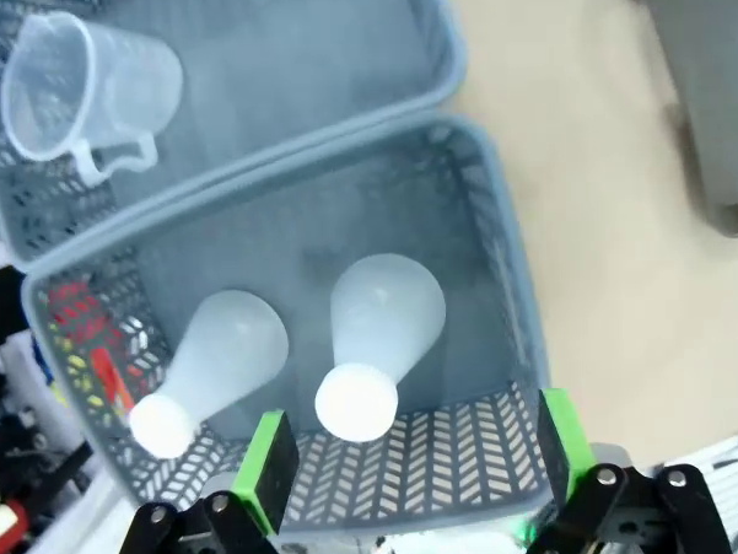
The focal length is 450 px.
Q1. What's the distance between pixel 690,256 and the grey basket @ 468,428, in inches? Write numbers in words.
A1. Nine inches.

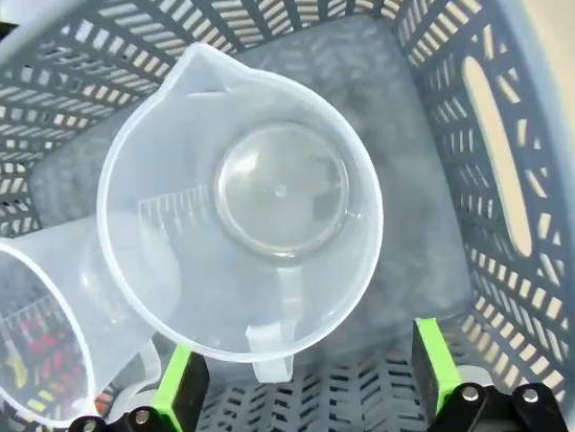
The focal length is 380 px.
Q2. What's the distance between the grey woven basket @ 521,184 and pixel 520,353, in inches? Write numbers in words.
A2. Four inches.

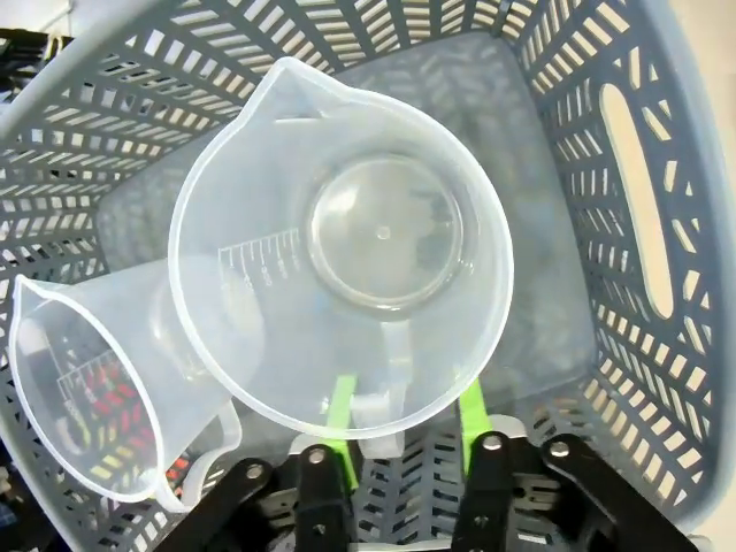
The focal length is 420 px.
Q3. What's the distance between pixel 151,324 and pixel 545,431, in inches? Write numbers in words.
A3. Seven inches.

